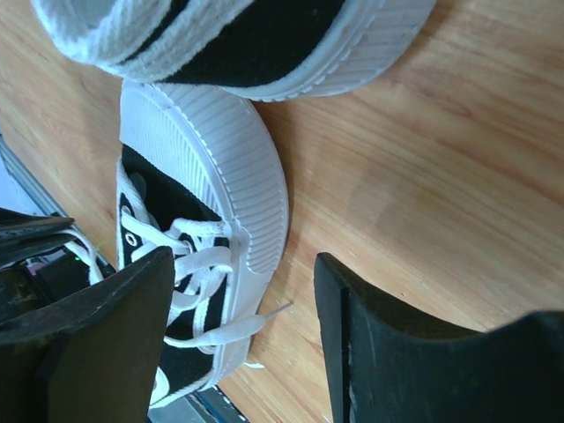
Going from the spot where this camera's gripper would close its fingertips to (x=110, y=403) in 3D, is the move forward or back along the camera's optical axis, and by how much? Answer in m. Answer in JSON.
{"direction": "back", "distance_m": 0.068}

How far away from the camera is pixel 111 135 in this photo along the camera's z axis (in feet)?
0.96

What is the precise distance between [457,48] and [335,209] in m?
0.08

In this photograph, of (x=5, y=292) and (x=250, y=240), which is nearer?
(x=250, y=240)

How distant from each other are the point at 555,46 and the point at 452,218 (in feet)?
0.19

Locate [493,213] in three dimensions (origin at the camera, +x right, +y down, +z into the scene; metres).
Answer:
(0.067, 0.001, 0.123)

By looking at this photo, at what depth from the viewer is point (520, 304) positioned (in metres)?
0.13

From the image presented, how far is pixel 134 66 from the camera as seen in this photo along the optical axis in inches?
2.78

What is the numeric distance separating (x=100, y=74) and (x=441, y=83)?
0.23 metres

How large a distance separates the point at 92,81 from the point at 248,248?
0.637 ft

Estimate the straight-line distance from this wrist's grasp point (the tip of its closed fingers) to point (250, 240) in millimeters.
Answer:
25

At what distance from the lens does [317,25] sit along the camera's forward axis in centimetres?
8.0

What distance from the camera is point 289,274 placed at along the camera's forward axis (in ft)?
0.70

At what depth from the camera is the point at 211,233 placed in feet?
0.56

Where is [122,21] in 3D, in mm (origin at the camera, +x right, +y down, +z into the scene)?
(-27, -32, 61)

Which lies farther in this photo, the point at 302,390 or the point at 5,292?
the point at 5,292

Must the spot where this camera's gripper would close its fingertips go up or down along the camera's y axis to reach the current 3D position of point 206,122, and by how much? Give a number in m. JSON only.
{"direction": "up", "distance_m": 0.052}

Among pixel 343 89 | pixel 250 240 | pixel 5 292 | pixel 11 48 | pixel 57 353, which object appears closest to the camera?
pixel 57 353

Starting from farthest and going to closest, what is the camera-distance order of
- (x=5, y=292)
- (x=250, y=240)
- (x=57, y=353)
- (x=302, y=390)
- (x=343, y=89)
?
(x=5, y=292)
(x=302, y=390)
(x=250, y=240)
(x=343, y=89)
(x=57, y=353)

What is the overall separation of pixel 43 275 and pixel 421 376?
53.8 cm

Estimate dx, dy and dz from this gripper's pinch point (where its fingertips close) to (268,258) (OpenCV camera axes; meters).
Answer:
(0.008, 0.007, 0.043)

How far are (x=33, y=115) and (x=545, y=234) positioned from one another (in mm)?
483

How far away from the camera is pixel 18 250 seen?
21.3 cm

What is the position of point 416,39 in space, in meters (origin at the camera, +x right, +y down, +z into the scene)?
(0.040, -0.051, 0.114)

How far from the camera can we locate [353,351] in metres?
0.08

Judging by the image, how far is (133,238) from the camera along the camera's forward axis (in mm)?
204

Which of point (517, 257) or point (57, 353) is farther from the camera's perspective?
point (517, 257)
